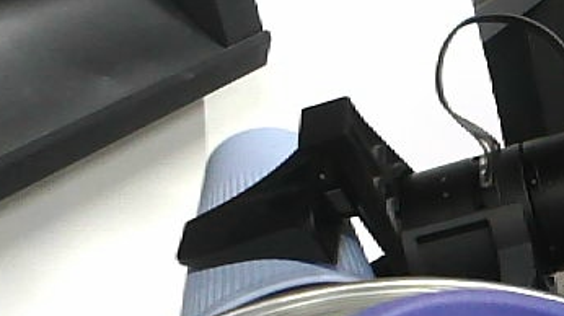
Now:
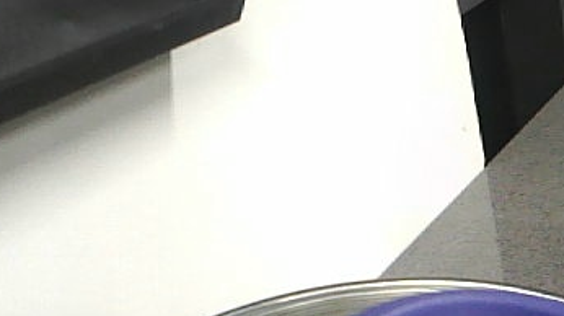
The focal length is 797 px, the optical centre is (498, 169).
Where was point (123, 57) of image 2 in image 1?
[157, 106]
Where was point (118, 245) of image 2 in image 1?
[159, 282]
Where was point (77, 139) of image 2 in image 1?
[118, 183]
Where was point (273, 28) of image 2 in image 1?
[299, 67]
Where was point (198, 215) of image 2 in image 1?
hidden
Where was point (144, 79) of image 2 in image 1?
[179, 123]
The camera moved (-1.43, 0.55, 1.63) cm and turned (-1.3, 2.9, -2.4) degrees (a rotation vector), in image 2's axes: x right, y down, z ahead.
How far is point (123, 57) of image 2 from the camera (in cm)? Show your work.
Same point in image 1: (157, 106)
Lens distortion: small
Without the rotation = (157, 106) rotated by (1.3, -2.9, 2.4) degrees = (111, 71)
Disparity in y = 71 - 57 = 14 px
Pixels from centre = 71 - 169 = -98 px
Depth = (focal length · move down - pixels from centre · move ahead) / disparity = (797 · 0.55 - (-98) · 1.63) / 14 = (438.35 - (-159.74)) / 14 = 598.09 / 14 = 42.7 cm
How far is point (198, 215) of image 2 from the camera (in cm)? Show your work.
Same point in image 1: hidden, so can't triangulate
Depth ≈ 57.2 cm
